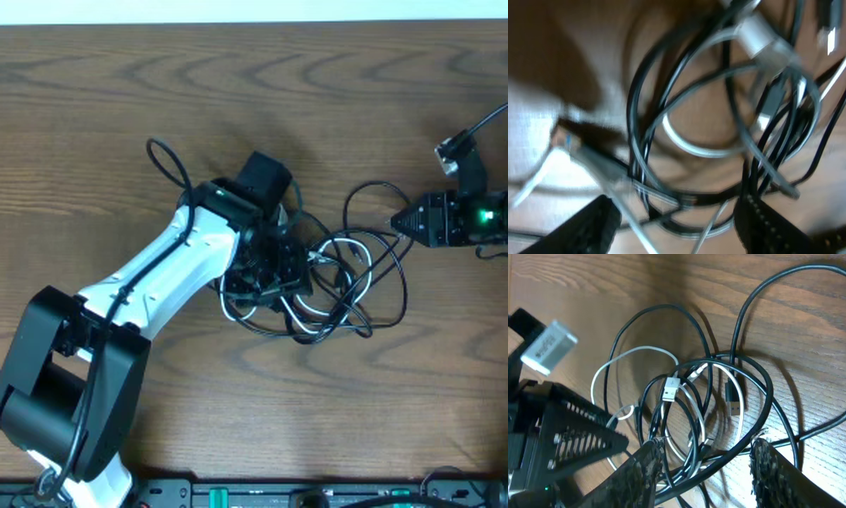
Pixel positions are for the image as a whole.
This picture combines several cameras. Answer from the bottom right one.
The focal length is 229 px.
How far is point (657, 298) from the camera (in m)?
0.282
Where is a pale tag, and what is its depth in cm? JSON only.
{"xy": [549, 346], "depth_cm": 18.0}
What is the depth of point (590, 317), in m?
0.393
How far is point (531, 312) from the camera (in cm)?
59.9
